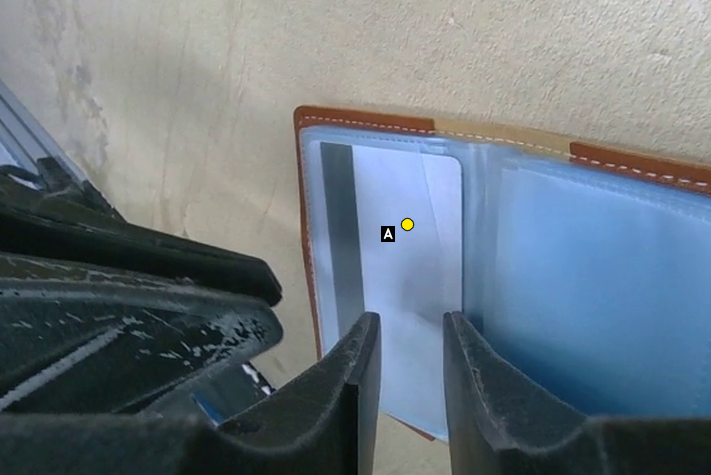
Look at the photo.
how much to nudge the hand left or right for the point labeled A Close to 1 millimeter to the left.
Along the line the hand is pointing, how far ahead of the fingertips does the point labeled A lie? Roughly 23 millimeters ahead of the tips.
